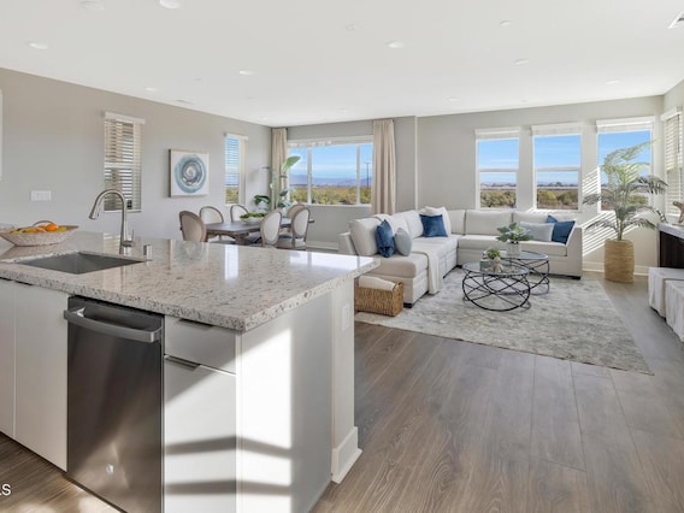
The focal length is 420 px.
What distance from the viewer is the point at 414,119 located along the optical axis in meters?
7.84

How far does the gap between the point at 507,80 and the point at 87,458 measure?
5.59m

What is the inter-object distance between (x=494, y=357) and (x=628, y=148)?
4618 mm

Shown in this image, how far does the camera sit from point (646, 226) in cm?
602

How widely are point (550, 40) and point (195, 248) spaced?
370 centimetres

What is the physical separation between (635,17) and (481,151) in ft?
13.3

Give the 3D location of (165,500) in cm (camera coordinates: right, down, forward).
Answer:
(-57, 79, 138)

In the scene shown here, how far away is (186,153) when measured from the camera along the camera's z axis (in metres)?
7.12

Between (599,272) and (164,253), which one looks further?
(599,272)

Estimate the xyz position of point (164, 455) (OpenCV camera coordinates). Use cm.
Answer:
(-57, 64, 137)

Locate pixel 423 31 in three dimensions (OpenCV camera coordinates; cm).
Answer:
(72, -198, 373)

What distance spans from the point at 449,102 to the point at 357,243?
10.7 ft

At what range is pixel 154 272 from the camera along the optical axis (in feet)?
5.72

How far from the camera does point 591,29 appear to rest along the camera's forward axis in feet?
12.0

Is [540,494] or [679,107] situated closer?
[540,494]

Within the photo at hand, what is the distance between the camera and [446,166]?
778 centimetres

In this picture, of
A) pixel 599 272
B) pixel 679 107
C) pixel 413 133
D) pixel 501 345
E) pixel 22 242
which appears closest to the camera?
pixel 22 242

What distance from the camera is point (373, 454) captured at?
6.54ft

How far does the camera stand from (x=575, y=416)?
91.6 inches

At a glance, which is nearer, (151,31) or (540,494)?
(540,494)

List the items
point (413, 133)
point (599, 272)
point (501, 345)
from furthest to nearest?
point (413, 133), point (599, 272), point (501, 345)

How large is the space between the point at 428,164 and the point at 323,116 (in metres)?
2.15

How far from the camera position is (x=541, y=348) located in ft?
11.0
